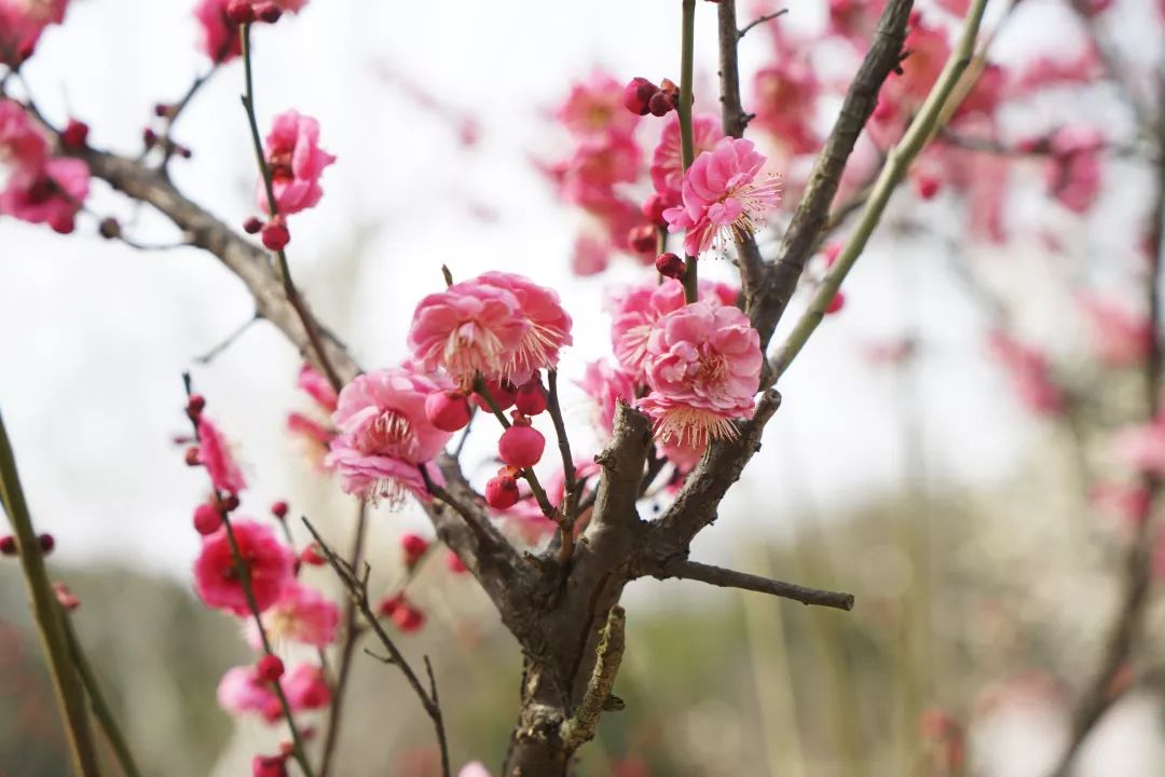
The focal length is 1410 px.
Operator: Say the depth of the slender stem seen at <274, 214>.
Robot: 30.5 cm
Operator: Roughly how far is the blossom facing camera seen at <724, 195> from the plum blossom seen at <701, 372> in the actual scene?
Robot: 3.5 cm
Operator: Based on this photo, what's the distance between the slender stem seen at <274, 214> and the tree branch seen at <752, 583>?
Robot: 13.0 cm
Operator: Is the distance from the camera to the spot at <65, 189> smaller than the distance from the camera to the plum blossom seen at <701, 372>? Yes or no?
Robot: No
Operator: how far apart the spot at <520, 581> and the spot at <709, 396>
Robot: 5.4 cm
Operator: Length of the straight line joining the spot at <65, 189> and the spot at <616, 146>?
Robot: 14.8 cm
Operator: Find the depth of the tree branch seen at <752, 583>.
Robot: 26.1 cm
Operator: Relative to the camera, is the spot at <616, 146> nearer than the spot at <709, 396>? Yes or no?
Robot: No
